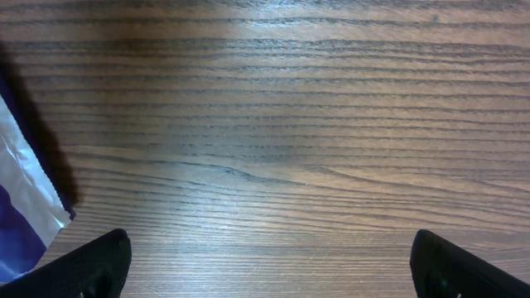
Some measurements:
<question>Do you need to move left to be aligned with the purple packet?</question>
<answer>yes</answer>
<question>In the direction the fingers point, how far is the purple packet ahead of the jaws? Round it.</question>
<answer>approximately 3 cm</answer>
